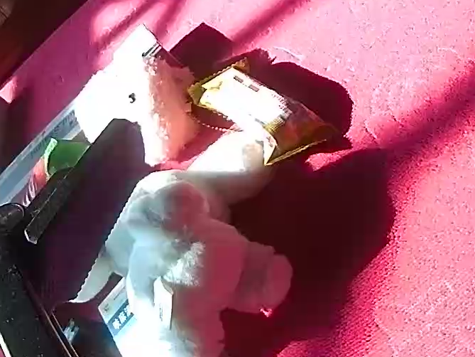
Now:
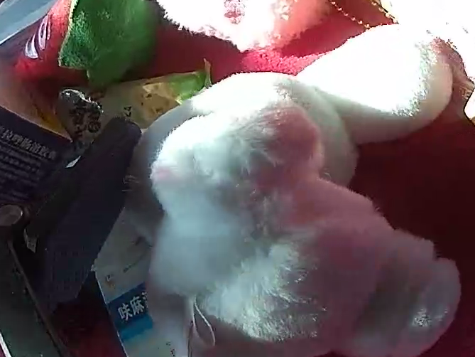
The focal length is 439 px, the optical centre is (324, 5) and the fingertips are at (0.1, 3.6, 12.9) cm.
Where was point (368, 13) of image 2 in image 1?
[219, 121]
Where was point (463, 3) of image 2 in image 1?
[251, 100]
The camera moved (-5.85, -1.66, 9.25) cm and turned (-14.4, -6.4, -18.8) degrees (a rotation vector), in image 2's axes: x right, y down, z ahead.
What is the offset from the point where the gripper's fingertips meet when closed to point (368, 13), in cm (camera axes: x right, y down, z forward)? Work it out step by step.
In image 1: (219, 121)
Lens distortion: too large to triangulate
Depth: about 16.7 cm
Right of the camera = (x - centre x) * depth / focal length = (368 - 324) * 16.7 / 439 = 1.7 cm
Down from the camera = (y - centre y) * depth / focal length = (13 - 5) * 16.7 / 439 = 0.3 cm
From the fingertips = (right, down, depth) - fingertips = (1.7, 0.3, 16.7) - (0.1, 3.6, 12.9) = (1.6, -3.3, 3.8) cm
Would closing now pinch that exact spot? no
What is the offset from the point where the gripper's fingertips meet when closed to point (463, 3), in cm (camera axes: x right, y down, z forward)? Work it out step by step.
In image 1: (251, 100)
Lens distortion: small
Corrected for the turn = (251, 100) rotated by (14.4, 6.4, 18.8) degrees = (293, -30)
Disparity in x = 293 - 463 = -170 px
Pixels from centre = 293 - 324 = -31 px
Depth = (focal length * move right - pixels from centre * move ahead) / disparity = (439 * (-5.85) - (-31) * 9.25) / (-170) = (-2568.15 - (-286.75)) / (-170) = -2281.4 / (-170) = 13.4 cm
Right of the camera: about 4.4 cm
Down from the camera: about -0.1 cm
From the fingertips = (right, down, depth) - fingertips = (4.4, -0.1, 13.4) - (0.1, 3.6, 12.9) = (4.3, -3.7, 0.5) cm
Would closing now pinch that exact spot? no
